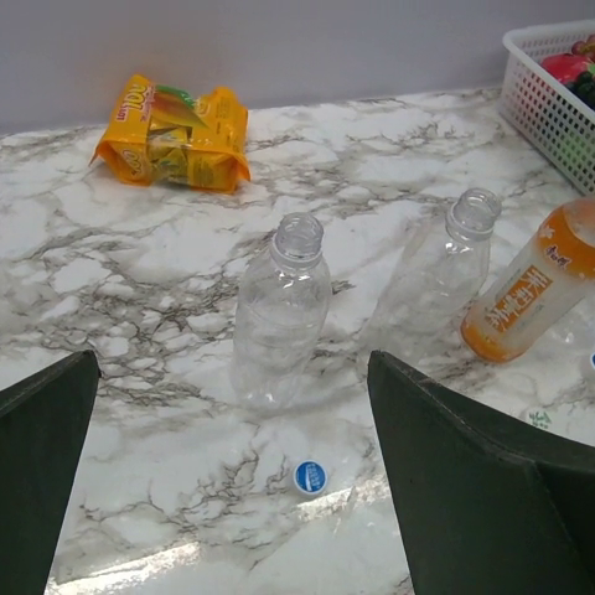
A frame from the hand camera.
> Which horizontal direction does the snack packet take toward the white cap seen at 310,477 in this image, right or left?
right
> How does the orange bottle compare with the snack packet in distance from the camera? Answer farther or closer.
closer
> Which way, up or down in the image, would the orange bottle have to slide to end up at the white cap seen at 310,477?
down
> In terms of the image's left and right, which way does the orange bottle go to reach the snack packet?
left
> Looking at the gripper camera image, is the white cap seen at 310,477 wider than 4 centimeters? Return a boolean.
false
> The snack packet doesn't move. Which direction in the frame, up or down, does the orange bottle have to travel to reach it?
up
